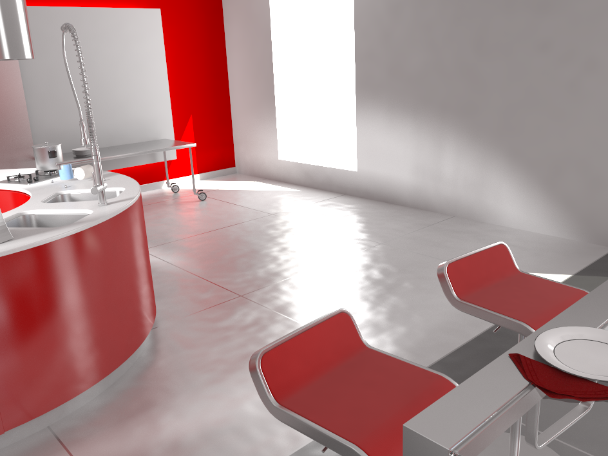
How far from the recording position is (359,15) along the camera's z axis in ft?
19.6

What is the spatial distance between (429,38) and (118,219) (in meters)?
3.72

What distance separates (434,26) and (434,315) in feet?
9.93

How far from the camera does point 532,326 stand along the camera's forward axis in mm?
1813

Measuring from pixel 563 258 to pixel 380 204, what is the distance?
7.28 feet

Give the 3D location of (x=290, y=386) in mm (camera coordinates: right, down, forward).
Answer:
(-37, 420, 1514)

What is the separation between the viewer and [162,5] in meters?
7.09

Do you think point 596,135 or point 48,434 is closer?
point 48,434

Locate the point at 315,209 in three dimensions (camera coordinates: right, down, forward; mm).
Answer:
(121, -197, 6137)

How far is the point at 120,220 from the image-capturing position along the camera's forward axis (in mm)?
2930

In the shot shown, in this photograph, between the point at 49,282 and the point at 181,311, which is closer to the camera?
the point at 49,282

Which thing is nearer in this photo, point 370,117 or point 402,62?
point 402,62

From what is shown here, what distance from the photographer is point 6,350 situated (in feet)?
7.93

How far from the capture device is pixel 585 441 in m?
0.88

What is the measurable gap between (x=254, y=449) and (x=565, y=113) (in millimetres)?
3699

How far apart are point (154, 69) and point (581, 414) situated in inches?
264

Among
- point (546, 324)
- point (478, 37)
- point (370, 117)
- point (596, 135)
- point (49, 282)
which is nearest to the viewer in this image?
point (546, 324)

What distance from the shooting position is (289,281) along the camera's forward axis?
422 centimetres

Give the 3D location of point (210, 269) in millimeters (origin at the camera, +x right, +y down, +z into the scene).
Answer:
(-737, 329, 4531)

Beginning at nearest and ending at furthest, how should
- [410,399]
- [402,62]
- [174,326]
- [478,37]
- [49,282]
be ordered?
[410,399] < [49,282] < [174,326] < [478,37] < [402,62]

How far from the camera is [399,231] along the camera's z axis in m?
5.25

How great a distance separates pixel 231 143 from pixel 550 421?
7.52 metres

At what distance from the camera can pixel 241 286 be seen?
4.17 metres
